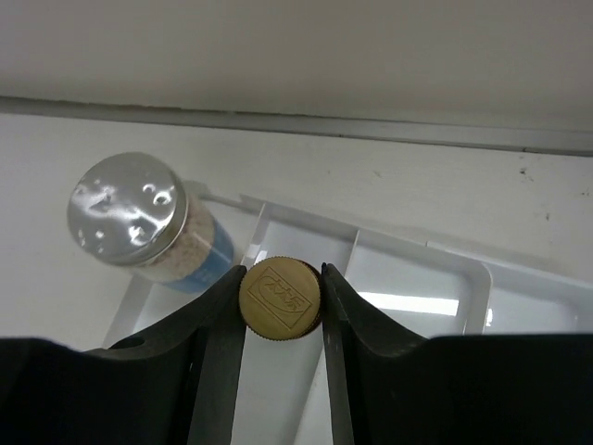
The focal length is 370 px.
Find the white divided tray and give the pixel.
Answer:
[407,278]

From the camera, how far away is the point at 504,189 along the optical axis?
32.7cm

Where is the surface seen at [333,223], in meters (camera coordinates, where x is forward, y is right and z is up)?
(0.304, 0.029, 0.001)

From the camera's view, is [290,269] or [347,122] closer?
[290,269]

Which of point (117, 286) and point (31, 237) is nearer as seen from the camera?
point (117, 286)

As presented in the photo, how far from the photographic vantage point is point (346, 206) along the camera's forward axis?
333mm

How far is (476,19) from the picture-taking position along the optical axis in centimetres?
25.4

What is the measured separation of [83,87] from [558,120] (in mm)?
476

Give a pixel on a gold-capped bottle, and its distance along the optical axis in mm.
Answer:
(282, 301), 121 mm

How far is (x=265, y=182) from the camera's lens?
34.7 centimetres

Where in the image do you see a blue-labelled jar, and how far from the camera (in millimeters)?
(199, 259), 224 millimeters

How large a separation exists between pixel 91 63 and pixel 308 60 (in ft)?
0.69

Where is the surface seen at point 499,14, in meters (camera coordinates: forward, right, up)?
(0.248, 0.138, 0.144)

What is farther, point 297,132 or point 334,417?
point 297,132

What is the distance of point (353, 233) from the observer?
0.30 meters

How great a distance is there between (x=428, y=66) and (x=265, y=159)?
6.47 inches

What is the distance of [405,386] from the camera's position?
4.6 cm

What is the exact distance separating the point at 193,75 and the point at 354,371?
34.6cm

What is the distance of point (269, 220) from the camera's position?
0.33 m

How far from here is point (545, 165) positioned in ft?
1.09
